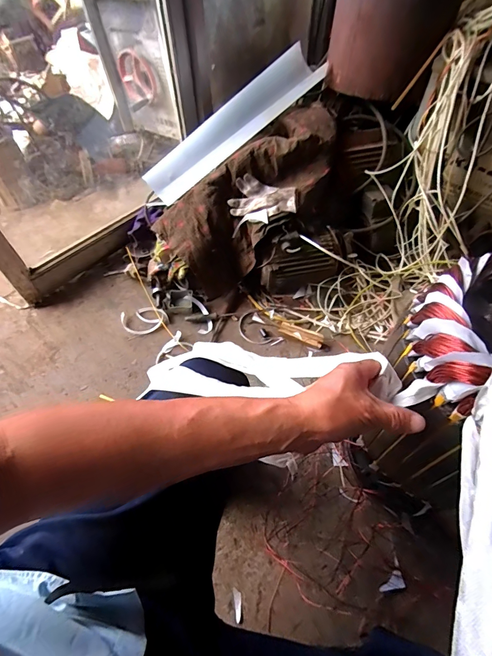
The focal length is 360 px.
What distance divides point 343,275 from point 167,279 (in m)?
0.55

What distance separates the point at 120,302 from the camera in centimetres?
115.7

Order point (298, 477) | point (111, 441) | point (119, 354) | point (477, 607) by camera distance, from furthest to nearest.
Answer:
point (119, 354) → point (298, 477) → point (111, 441) → point (477, 607)

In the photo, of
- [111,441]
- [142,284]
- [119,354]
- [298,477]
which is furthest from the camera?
[142,284]

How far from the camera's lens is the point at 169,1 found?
3.102 feet

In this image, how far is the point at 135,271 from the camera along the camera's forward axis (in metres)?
1.18

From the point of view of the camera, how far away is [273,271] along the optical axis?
1059mm

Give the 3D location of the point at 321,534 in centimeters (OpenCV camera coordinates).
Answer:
(16.5, 45.2, 77.9)

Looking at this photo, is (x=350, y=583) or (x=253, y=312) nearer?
(x=350, y=583)

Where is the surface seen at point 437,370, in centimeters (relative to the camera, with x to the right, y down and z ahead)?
(18.8, 4.1, 34.9)

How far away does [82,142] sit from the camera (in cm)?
126.3

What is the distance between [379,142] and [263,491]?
1.04 m

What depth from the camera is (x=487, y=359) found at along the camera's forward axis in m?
0.32

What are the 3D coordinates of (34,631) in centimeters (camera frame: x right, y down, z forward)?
(-18.0, 25.8, 30.3)

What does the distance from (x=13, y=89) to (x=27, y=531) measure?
1737mm

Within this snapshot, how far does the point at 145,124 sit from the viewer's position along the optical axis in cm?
152.5

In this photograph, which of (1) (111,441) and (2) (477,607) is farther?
(1) (111,441)

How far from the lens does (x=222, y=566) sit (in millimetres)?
751

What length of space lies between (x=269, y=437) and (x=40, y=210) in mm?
1518

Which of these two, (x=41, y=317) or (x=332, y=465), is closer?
(x=332, y=465)

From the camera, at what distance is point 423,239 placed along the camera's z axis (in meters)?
1.10

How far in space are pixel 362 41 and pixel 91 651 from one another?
4.229 feet

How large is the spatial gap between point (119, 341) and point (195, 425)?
82.4 centimetres
